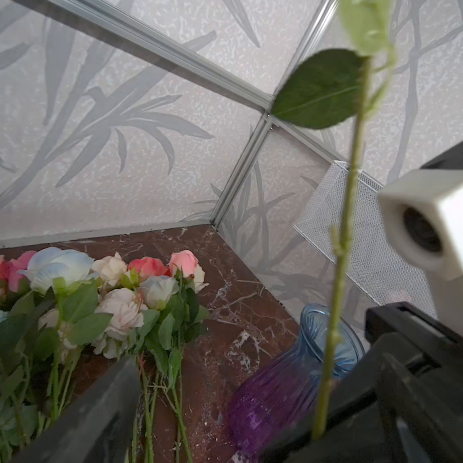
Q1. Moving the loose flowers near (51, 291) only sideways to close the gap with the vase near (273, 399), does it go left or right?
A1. Right.

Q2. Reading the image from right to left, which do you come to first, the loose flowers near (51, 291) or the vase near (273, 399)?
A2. The vase.

